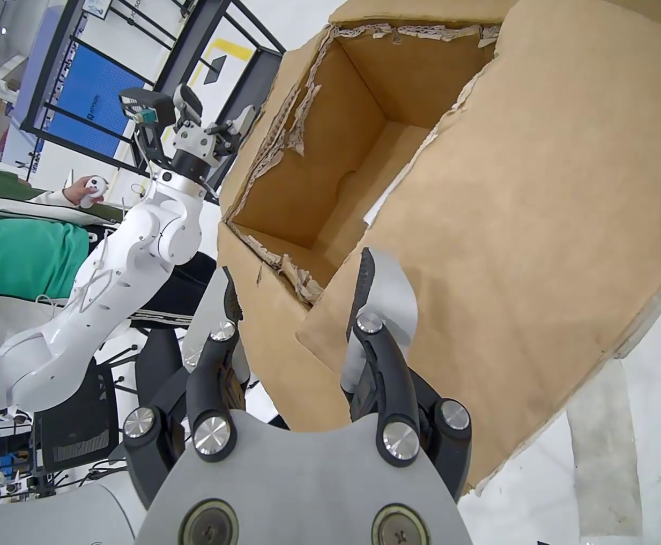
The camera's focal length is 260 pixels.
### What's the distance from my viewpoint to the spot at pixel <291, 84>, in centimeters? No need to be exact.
about 26 cm

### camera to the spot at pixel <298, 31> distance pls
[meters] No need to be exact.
about 1.58 m

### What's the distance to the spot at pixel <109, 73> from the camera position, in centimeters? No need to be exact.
about 216 cm

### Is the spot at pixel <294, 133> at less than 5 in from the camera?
no

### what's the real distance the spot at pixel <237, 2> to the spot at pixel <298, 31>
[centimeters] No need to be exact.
about 96 cm

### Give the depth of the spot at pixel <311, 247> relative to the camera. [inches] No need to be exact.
about 16 in

